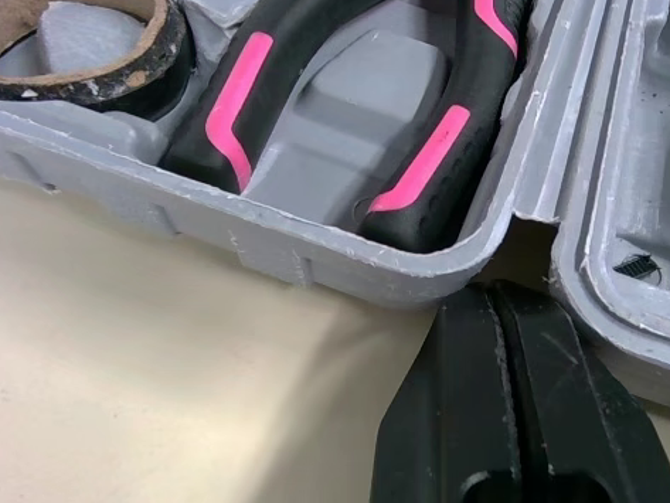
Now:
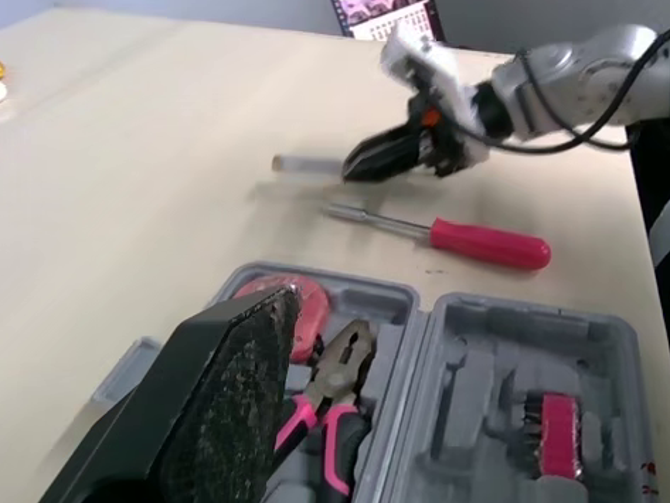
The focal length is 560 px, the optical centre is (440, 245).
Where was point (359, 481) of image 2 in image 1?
[546, 30]
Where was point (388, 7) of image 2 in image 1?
out of view
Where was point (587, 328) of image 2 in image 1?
out of view
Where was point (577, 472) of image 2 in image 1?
out of view
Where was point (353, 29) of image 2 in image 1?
out of view
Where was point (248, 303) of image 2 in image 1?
on the gripper
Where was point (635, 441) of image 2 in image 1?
out of view
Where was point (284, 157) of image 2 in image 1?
out of view
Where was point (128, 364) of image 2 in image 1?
out of view
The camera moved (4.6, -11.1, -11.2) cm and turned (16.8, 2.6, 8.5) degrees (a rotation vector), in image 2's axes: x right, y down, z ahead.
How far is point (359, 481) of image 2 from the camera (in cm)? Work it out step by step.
Match in image 1: (546, 30)
Lens distortion: small
Corrected for the turn = (546, 30) rotated by (-16.8, -2.6, -8.5) degrees = (495, 194)
Disparity in y = 194 - 481 = -287 px
Pixels from centre = 194 - 245 = -51 px
Depth = (focal length * move down - pixels from centre * move ahead) / disparity = (560 * (-11.1) - (-51) * (-11.2)) / (-287) = (-6216 - 571.2) / (-287) = -6787.2 / (-287) = 23.6 cm
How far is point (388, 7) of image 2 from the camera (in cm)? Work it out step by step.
Match in image 1: out of view, so can't triangulate
Depth: about 97.3 cm
